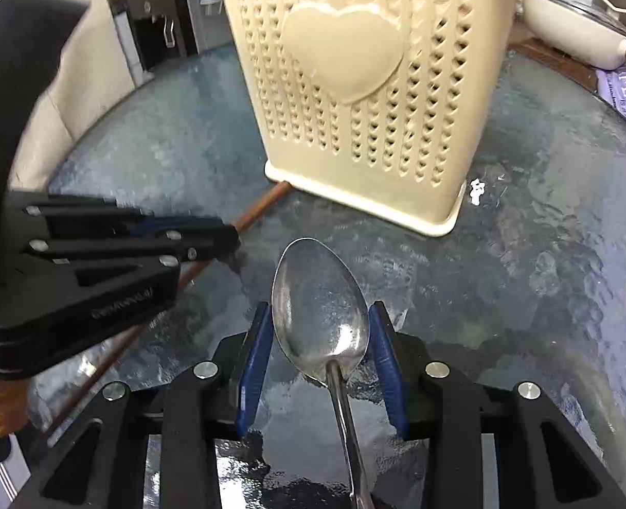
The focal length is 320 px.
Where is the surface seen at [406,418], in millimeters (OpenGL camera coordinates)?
(22, -40, -66)

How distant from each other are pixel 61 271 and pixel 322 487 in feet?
0.418

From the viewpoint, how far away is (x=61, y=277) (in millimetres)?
69

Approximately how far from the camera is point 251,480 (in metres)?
0.113

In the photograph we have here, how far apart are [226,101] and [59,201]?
23.7cm

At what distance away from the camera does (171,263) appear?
0.348 feet

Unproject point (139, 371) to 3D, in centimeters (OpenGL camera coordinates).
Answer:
(-9.3, -6.5, -14.4)

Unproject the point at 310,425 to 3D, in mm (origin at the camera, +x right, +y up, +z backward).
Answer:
(-1, -77, -127)

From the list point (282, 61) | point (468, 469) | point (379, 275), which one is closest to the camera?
point (468, 469)

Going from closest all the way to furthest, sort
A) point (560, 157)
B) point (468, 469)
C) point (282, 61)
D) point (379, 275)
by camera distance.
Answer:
point (468, 469) → point (282, 61) → point (379, 275) → point (560, 157)

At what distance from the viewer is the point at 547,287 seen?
0.489 feet

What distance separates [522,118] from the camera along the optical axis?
252 millimetres

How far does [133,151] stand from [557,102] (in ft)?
1.643

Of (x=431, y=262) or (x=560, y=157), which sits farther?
(x=560, y=157)

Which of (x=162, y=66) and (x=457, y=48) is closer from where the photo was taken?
(x=457, y=48)

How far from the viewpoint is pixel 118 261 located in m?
0.091

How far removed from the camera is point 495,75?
0.309 ft

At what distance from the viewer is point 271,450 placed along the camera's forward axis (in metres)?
0.121

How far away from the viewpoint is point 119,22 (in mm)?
681

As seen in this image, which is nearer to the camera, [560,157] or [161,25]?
[560,157]

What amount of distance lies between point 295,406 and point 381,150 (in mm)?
130

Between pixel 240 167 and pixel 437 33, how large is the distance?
0.576ft

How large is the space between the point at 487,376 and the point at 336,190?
5.47 inches
